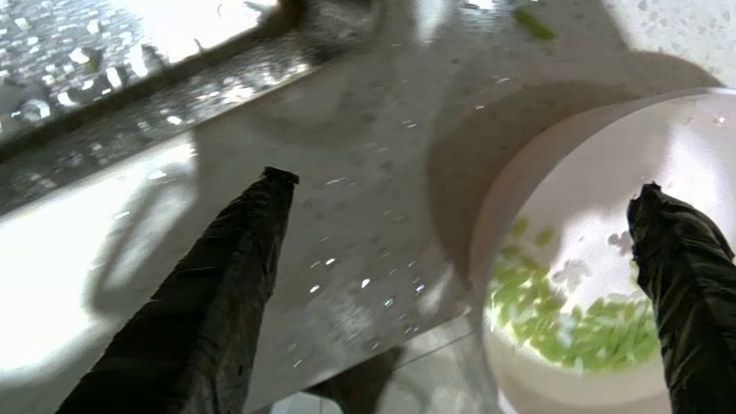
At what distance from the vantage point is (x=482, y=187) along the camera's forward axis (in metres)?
0.217

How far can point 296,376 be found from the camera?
0.752 ft

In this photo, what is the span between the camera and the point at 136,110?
195mm

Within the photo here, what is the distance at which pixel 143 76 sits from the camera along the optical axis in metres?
0.195

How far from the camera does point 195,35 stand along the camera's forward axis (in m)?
0.194

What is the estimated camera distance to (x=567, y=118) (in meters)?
0.214
